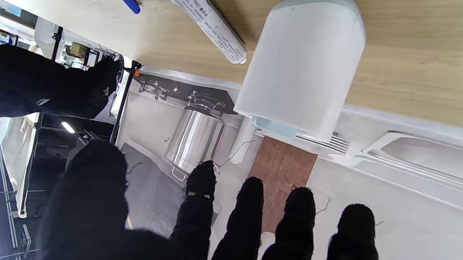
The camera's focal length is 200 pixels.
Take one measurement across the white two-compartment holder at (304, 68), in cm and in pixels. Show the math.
True size ≈ 9.2 cm
Edges: (257, 45), (351, 80)
Apparent size = √((351 - 257)² + (80 - 45)²) = 100 px
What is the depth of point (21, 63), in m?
0.261
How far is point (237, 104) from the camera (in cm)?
19.7
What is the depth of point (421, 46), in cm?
18.3
